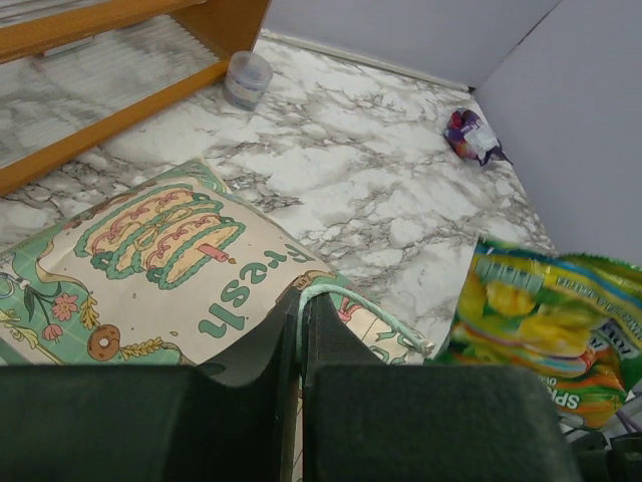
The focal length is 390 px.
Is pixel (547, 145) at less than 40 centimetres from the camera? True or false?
False.

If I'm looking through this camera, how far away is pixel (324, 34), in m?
About 0.729 metres.

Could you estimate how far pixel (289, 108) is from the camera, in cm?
About 60.4 centimetres.

